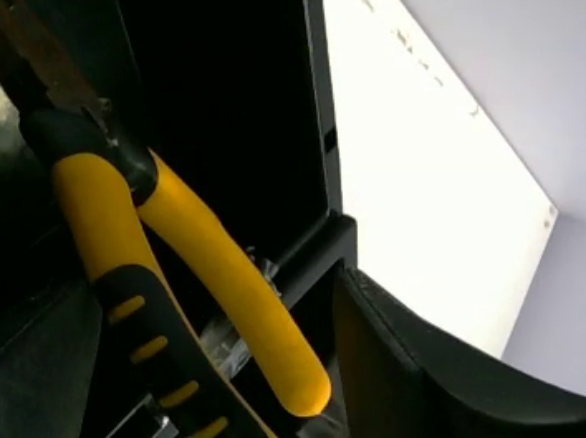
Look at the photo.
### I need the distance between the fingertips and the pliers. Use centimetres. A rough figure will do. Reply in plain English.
Distance from the claw tips to the pliers is estimated at 4 cm.

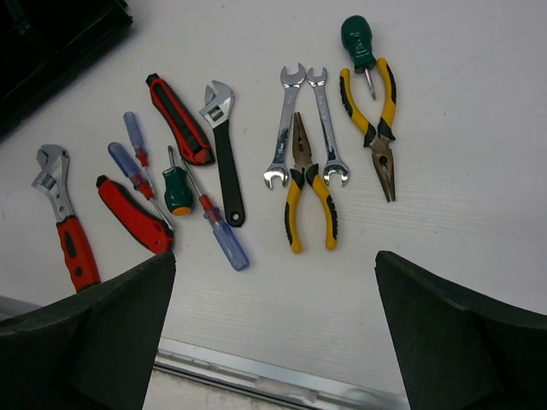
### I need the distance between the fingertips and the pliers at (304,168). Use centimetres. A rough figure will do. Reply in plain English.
Distance from the claw tips to the pliers at (304,168) is estimated at 25 cm.

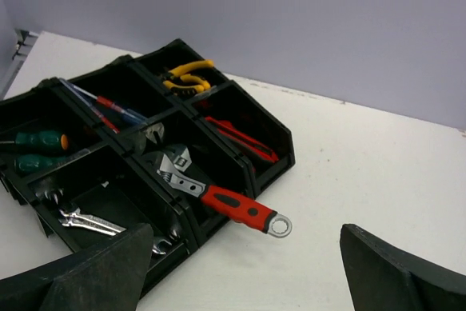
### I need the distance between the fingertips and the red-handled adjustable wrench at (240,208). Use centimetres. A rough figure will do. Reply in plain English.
Distance from the claw tips to the red-handled adjustable wrench at (240,208) is estimated at 26 cm.

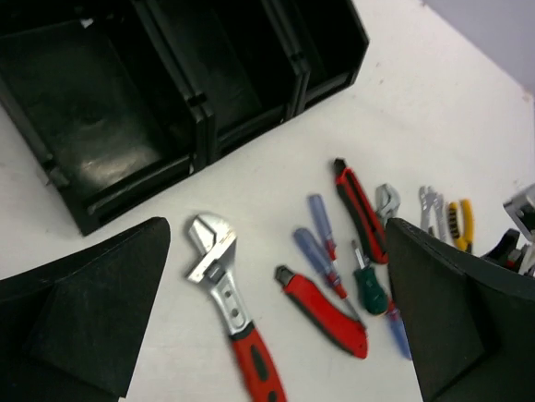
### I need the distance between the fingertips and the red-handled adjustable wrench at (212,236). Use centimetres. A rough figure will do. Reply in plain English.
Distance from the claw tips to the red-handled adjustable wrench at (212,236) is estimated at 22 cm.

